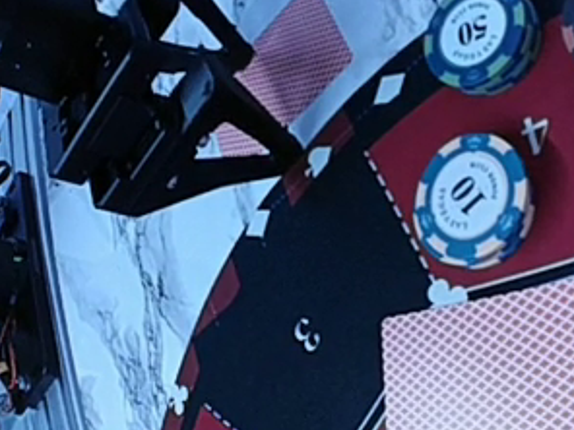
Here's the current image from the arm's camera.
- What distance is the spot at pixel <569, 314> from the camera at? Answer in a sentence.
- I'd estimate 18.0cm.
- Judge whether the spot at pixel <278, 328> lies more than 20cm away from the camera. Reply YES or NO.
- YES
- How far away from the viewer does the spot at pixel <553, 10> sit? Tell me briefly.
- 20.3cm from the camera.
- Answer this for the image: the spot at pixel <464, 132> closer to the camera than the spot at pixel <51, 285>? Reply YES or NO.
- YES
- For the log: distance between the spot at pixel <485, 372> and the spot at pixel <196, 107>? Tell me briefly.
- 13.4cm or so.
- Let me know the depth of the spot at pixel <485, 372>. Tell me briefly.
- 19.6cm from the camera.
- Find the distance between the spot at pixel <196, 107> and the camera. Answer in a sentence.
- I'd say 23.7cm.
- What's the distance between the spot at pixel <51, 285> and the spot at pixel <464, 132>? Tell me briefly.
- About 33.7cm.
